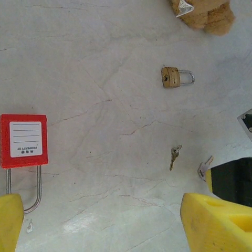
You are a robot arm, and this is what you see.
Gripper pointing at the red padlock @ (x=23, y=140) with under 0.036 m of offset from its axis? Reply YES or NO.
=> NO
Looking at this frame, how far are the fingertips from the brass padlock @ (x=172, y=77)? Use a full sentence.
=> The straight-line distance between the gripper tips and the brass padlock @ (x=172, y=77) is 0.257 m.
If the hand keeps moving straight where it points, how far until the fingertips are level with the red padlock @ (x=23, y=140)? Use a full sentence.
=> To be level with the red padlock @ (x=23, y=140), the gripper must still advance 0.085 m.
